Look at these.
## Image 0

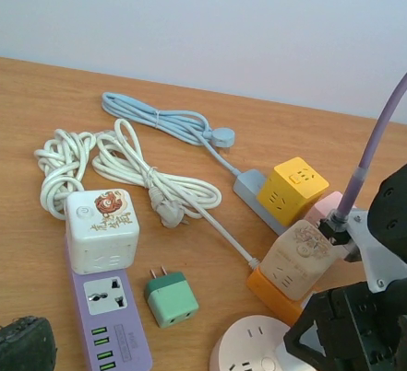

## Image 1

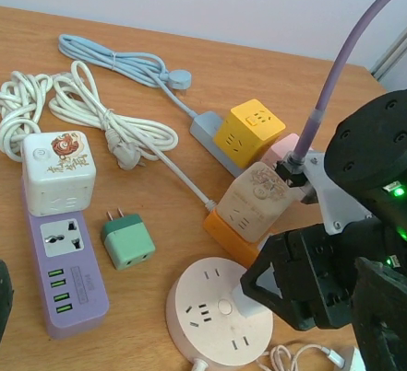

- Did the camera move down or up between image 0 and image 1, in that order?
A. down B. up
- A.
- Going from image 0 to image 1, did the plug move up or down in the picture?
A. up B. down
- A.
